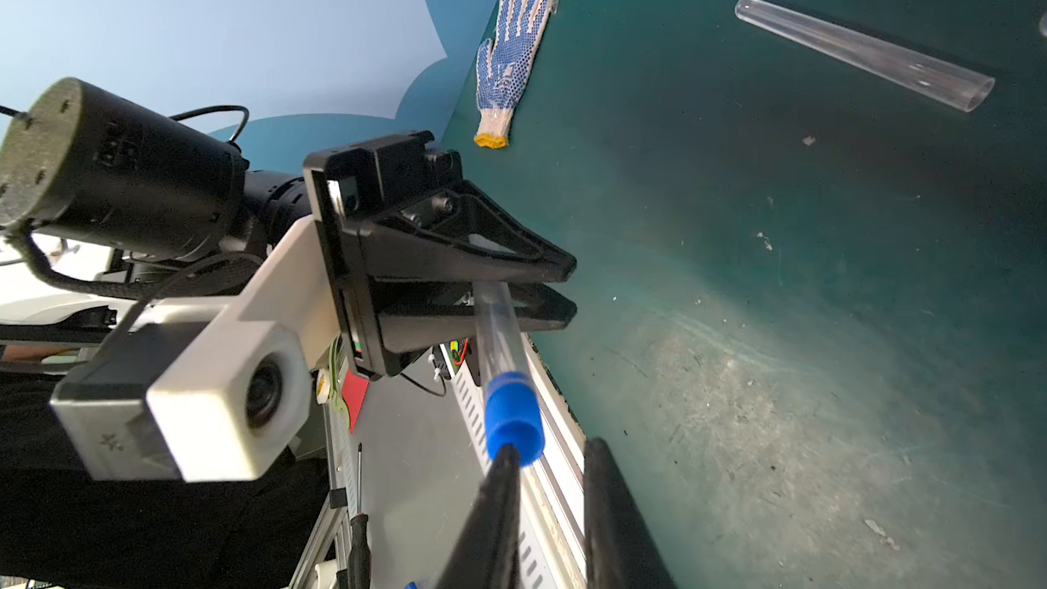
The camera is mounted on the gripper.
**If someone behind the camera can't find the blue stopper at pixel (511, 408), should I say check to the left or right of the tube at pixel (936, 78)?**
left

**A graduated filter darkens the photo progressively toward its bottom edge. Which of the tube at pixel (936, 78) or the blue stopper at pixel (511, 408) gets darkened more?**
the blue stopper

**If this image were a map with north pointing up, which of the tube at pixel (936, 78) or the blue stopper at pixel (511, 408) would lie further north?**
the tube

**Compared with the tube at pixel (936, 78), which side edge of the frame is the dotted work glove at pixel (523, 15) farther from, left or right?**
right

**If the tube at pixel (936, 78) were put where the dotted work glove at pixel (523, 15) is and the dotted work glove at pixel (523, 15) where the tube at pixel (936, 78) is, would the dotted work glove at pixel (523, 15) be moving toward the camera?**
yes

